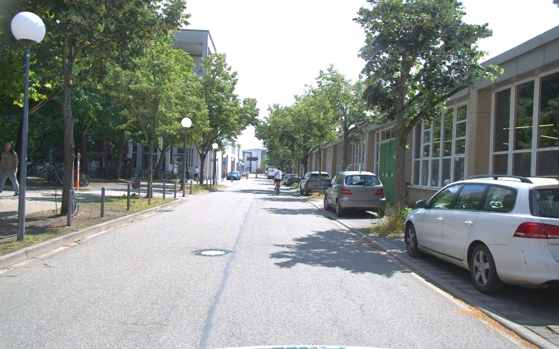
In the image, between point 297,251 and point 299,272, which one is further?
point 297,251

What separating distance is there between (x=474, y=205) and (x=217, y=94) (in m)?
31.2

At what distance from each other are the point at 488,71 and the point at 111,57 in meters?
10.6

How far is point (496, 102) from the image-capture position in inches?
578

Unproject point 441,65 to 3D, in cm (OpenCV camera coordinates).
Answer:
(438, -281, 1305)

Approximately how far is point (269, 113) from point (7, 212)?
87.0ft

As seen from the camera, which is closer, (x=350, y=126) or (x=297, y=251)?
(x=297, y=251)

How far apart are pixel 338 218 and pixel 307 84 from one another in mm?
25259

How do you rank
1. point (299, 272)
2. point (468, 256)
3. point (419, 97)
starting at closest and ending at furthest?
point (468, 256)
point (299, 272)
point (419, 97)

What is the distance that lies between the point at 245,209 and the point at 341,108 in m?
7.45

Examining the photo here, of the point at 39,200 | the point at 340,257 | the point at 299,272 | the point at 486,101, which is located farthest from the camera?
the point at 39,200

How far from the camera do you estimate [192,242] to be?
9739mm

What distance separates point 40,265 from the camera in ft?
23.3

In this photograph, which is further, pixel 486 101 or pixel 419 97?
pixel 486 101

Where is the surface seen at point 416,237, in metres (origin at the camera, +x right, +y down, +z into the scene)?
(2.44, 1.15, 8.66)

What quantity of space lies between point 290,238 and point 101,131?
103 feet

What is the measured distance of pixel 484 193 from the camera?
21.5 ft

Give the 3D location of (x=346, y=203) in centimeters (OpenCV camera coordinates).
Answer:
(225, 110, 1681)

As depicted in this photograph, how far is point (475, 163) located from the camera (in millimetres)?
14761

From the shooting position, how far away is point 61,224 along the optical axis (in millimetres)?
10429

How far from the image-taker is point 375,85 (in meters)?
14.6

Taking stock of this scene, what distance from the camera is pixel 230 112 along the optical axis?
3683 centimetres

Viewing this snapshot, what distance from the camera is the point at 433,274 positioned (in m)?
7.17
